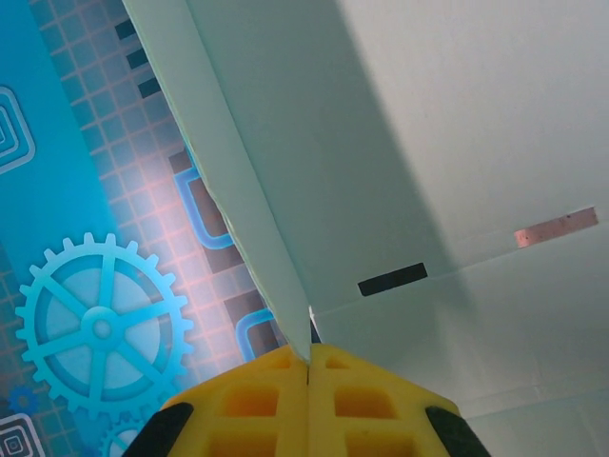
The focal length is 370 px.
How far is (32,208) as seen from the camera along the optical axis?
548 mm

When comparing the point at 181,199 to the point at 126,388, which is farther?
the point at 126,388

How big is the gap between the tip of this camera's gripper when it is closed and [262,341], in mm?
454

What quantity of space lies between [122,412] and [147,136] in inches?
16.47

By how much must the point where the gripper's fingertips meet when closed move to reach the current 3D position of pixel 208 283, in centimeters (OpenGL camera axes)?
(-13.7, -4.4, -43.4)

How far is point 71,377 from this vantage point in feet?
1.857

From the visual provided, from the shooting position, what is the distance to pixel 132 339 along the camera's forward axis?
0.550 m

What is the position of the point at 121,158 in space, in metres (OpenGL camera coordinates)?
(-0.262, 0.099, -0.526)

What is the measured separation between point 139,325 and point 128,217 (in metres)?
0.160

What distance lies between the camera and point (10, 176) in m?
0.546

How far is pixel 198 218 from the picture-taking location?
52.0 centimetres

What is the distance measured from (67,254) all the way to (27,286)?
0.277 ft

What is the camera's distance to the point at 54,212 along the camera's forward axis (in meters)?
0.545

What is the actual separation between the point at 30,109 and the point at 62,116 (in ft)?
0.164

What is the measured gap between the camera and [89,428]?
571 millimetres

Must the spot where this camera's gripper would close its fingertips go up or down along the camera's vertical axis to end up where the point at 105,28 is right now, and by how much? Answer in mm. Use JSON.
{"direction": "up", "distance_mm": 313}

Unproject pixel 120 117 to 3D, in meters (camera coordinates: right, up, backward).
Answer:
(-0.261, 0.156, -0.521)

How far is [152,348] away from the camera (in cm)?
54.7

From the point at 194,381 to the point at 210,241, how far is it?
0.211 m

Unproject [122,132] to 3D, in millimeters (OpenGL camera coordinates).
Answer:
(-259, 135, -523)

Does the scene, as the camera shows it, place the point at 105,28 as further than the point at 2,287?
No

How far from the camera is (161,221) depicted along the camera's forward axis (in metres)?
0.528

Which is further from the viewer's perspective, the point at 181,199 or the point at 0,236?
the point at 0,236

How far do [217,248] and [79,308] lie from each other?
24.0 centimetres
